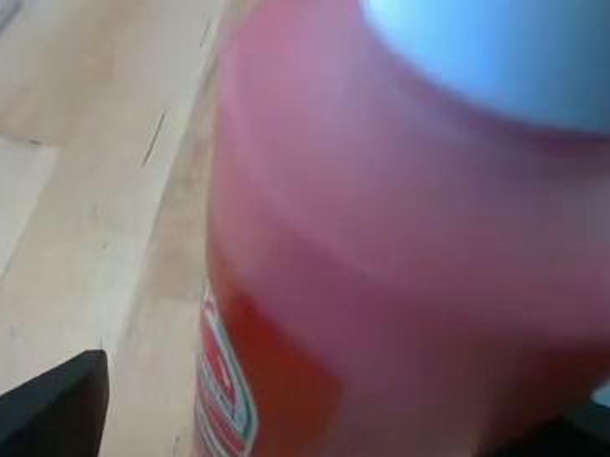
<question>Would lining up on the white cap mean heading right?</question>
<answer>Yes.</answer>
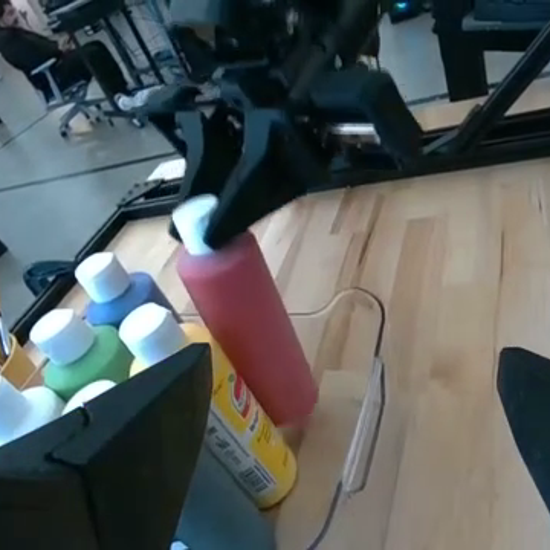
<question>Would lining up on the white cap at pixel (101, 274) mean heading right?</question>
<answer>No.</answer>
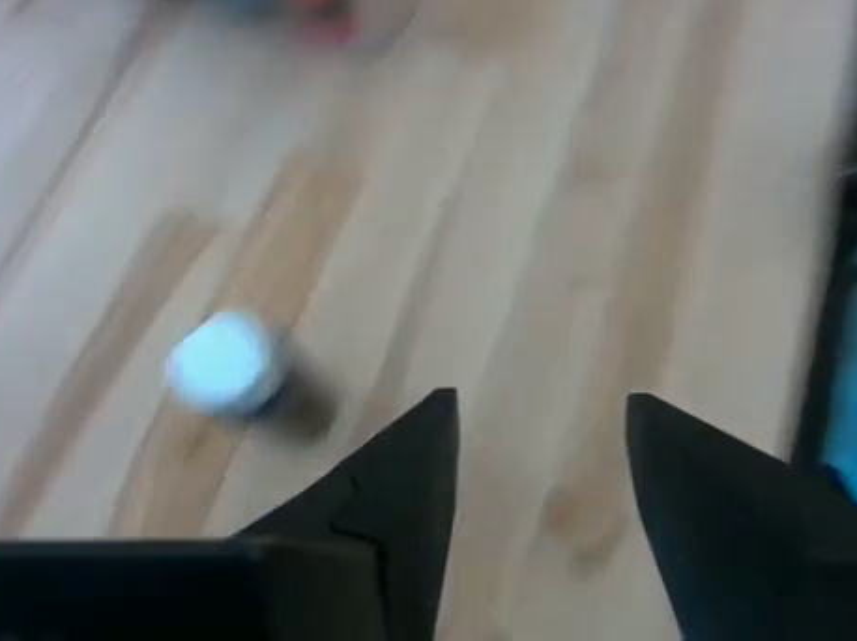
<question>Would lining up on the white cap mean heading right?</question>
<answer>No.</answer>
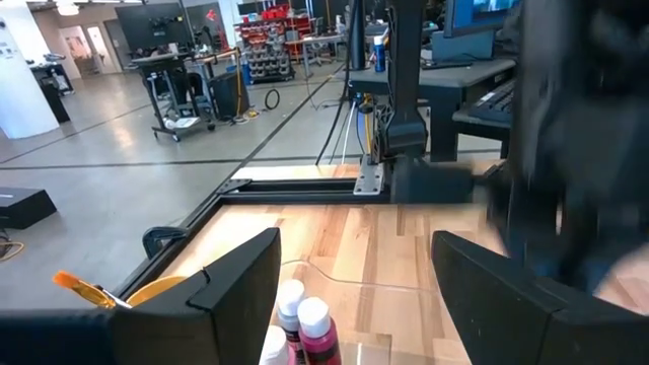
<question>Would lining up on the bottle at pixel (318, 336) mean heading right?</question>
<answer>No.</answer>
